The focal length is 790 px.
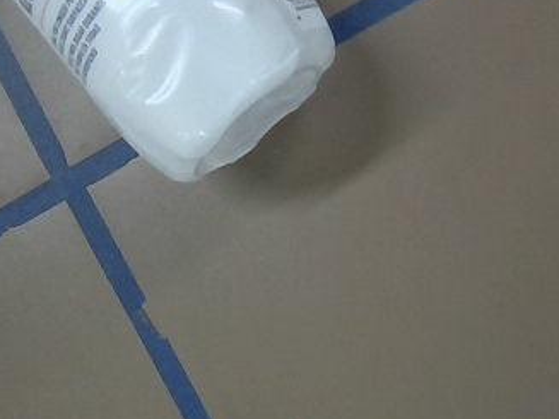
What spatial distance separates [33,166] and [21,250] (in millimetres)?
33

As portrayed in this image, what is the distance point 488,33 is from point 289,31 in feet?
0.271

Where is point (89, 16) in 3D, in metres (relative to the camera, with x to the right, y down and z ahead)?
(-0.056, -0.057, 0.242)

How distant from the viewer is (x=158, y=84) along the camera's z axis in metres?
0.238

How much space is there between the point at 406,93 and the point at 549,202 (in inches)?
2.51

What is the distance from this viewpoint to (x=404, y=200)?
0.945 feet

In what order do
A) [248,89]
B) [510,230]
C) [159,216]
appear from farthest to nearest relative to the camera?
[159,216] > [510,230] > [248,89]

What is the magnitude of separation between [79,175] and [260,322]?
9.0cm

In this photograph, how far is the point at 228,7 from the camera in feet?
0.773

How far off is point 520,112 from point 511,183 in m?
0.025

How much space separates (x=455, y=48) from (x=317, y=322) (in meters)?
0.110

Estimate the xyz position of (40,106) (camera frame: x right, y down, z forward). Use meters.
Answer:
(-0.092, -0.039, 0.310)

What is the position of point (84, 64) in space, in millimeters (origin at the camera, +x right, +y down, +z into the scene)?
(-59, -44, 247)

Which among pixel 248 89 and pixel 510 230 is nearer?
pixel 248 89

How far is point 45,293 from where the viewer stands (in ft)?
1.027

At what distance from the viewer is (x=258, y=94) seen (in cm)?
23.4

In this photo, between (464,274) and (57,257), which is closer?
(464,274)

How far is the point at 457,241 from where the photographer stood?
0.285 meters

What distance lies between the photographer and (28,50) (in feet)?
1.019

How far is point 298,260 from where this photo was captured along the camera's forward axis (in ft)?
0.969

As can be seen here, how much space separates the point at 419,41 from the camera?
0.937 feet

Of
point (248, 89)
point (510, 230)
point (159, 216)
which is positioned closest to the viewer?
point (248, 89)

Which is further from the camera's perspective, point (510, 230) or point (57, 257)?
point (57, 257)
